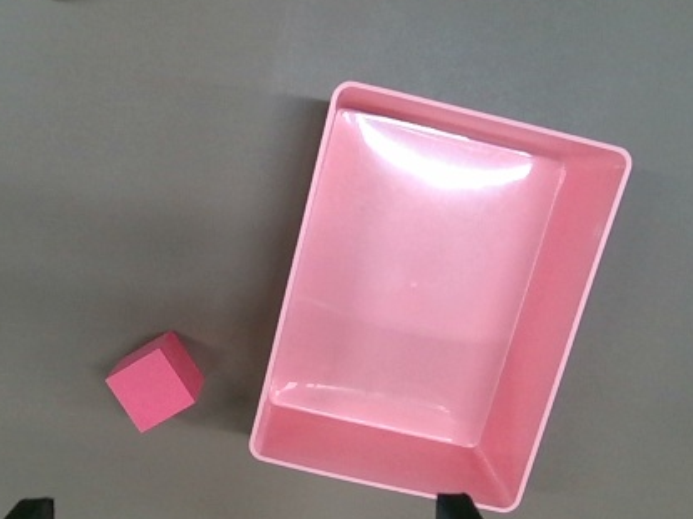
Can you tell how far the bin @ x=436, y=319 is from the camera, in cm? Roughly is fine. about 63 cm
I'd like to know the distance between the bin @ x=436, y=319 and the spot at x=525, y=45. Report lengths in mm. about 262 mm
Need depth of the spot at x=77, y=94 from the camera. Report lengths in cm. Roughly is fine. about 57 cm
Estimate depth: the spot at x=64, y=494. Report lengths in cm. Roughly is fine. about 64 cm
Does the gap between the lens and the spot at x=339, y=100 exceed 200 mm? yes
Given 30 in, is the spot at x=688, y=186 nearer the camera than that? yes
